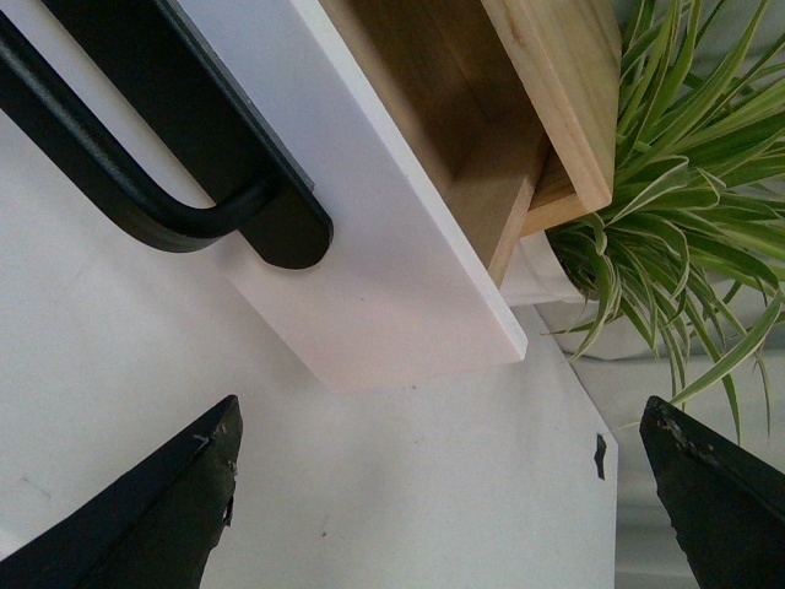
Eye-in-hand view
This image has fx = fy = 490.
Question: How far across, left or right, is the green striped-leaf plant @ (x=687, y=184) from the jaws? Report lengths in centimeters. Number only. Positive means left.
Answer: -16.7

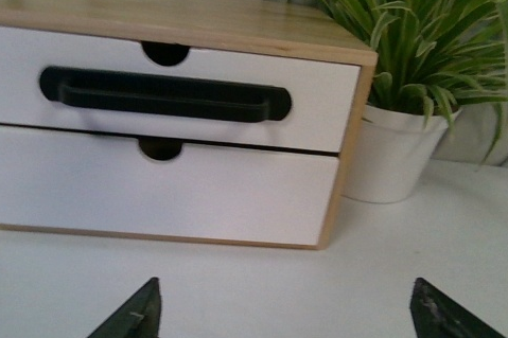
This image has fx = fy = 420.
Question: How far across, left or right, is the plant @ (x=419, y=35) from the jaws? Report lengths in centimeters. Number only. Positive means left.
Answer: -17.0

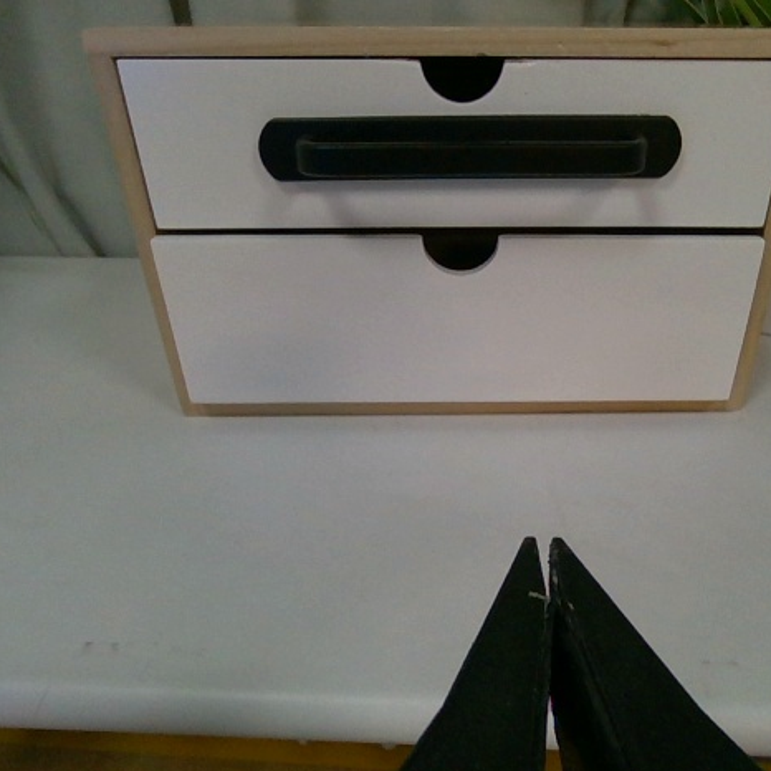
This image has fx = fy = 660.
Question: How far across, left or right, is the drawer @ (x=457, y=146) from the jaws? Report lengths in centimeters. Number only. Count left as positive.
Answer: +1.6

